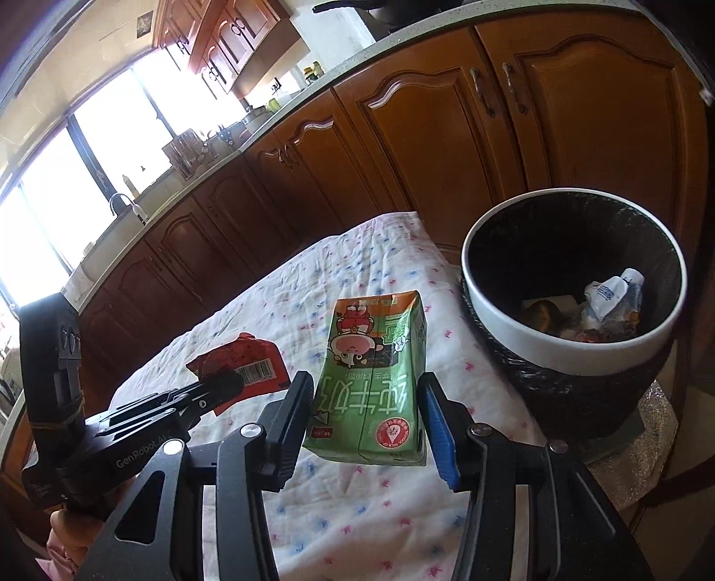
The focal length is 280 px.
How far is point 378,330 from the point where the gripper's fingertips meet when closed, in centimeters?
2.6

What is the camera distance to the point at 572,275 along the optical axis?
10.06 inches

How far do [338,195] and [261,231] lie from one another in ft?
2.088

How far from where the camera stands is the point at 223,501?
0.152ft

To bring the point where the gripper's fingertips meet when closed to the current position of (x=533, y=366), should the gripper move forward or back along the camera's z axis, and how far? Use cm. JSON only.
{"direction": "forward", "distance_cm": 1.9}

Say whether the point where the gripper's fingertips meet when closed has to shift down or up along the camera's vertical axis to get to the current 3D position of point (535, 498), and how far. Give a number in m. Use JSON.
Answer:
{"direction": "down", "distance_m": 0.020}

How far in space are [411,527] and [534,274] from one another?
0.279 m

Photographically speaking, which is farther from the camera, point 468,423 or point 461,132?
point 461,132

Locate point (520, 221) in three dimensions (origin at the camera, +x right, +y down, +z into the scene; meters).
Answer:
(0.165, -0.089, 0.245)

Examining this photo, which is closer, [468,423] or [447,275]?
[468,423]

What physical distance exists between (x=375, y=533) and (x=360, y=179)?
3.110ft

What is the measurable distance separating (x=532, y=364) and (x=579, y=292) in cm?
19.8

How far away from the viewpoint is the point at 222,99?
1444 millimetres

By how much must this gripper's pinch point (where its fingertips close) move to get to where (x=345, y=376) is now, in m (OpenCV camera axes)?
(-0.009, -0.006, -0.014)

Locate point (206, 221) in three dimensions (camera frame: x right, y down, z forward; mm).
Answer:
(-840, -453, 1261)

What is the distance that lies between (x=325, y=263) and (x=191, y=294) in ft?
4.211

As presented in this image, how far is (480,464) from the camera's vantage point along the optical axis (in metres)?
0.064

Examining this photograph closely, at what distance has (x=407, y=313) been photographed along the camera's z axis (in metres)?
0.127

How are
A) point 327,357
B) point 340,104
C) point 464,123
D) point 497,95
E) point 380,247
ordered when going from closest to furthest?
point 327,357 < point 380,247 < point 497,95 < point 464,123 < point 340,104

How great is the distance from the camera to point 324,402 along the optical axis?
10.9cm

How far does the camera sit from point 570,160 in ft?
1.251

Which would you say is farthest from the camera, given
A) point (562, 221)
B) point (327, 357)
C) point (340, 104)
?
point (340, 104)

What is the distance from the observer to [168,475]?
5.0 cm

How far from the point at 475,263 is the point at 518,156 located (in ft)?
1.475

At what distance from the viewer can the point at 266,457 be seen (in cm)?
6.9

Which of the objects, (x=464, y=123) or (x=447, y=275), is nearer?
(x=447, y=275)

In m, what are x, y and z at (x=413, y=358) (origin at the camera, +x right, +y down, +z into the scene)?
(0.022, 0.022, 0.115)
